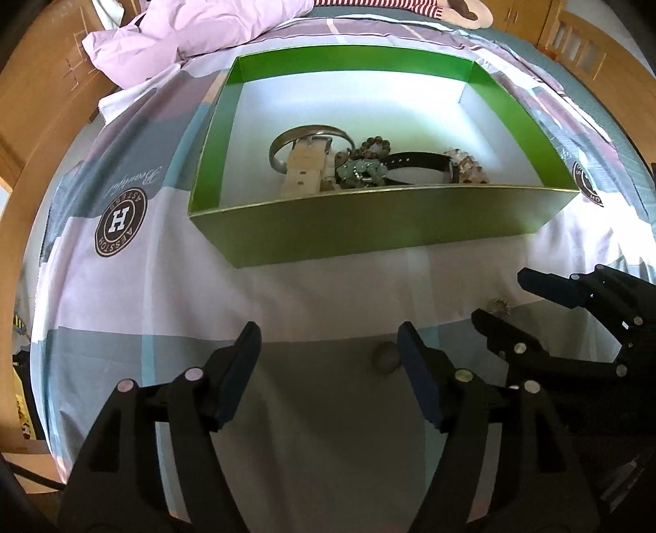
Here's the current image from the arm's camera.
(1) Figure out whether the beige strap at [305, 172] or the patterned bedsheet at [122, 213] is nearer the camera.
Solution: beige strap
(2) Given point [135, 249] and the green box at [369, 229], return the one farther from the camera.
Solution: point [135, 249]
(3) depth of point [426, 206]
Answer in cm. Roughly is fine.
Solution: 13
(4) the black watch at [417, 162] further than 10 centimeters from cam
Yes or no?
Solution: Yes
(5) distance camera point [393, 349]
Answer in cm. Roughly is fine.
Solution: 15
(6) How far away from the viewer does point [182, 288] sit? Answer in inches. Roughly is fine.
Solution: 7
